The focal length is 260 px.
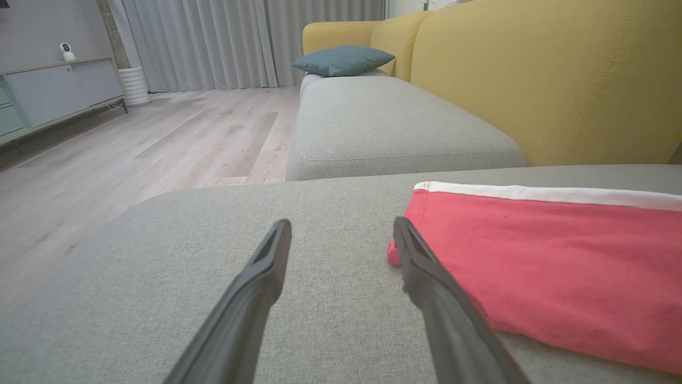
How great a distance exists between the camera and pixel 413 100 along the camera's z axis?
34.15 inches

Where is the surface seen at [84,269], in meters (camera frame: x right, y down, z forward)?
(-0.265, 0.068, 0.257)

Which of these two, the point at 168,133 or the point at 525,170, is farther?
the point at 168,133

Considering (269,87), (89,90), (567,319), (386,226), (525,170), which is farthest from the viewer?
(269,87)

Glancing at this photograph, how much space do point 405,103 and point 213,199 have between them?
68.3 centimetres

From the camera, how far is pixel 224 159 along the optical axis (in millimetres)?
1406

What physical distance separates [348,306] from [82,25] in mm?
3590

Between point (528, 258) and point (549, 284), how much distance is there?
0.088 ft

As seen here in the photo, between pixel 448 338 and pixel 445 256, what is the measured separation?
0.173 meters

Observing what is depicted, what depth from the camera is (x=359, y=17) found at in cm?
310.7

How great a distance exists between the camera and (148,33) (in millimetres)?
2994

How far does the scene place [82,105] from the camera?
193.1cm

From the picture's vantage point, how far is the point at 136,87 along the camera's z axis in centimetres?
261.6

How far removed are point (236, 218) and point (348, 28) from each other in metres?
2.708

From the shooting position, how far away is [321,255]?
0.247 meters

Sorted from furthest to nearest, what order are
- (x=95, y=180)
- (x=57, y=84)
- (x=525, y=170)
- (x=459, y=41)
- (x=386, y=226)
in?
(x=57, y=84) > (x=95, y=180) > (x=459, y=41) > (x=525, y=170) > (x=386, y=226)

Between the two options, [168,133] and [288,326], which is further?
[168,133]

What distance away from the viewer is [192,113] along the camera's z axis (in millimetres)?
2322

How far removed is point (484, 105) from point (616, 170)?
0.467 meters

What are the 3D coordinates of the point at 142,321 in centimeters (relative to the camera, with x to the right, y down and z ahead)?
(-15.6, 9.3, 19.8)

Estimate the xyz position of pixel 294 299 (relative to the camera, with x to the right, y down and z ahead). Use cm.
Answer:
(-3.7, 7.7, 20.7)

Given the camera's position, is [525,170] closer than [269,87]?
Yes

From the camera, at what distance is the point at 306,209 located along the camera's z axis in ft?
1.044
